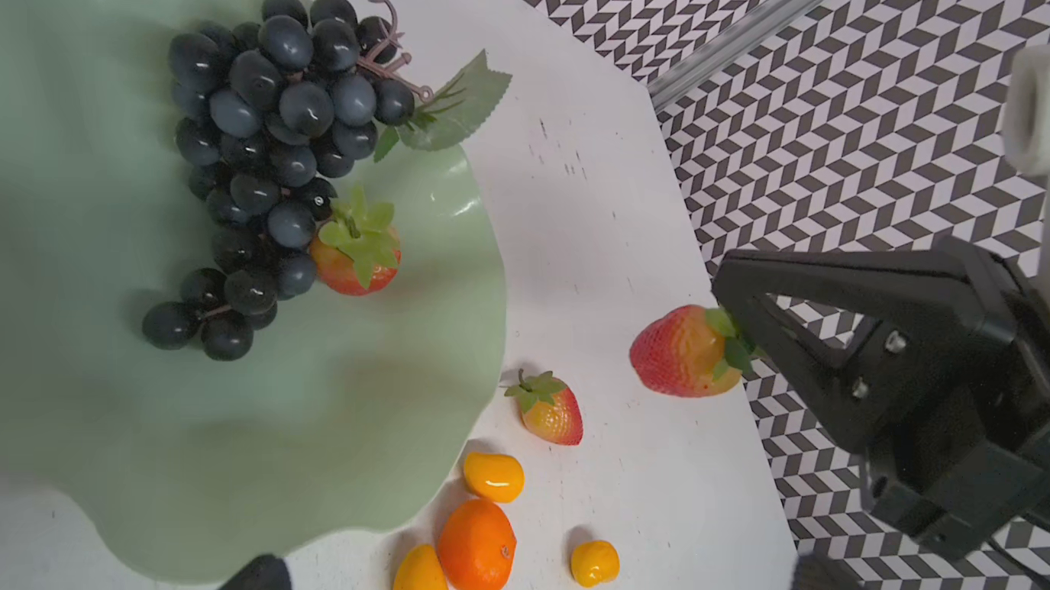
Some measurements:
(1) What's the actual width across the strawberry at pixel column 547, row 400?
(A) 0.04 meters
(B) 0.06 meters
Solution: (A)
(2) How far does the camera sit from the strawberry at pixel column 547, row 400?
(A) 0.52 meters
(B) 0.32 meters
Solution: (B)
